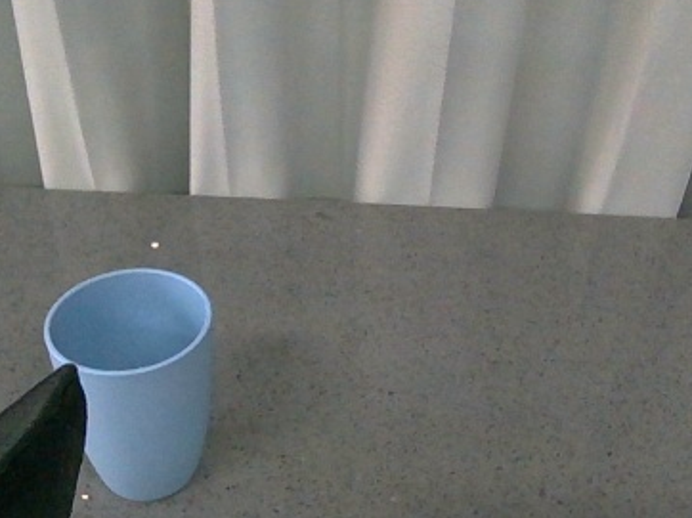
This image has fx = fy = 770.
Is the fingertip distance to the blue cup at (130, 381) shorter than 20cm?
No.
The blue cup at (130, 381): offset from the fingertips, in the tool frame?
9.5cm to the left / 15.9cm down / 18.4cm forward.
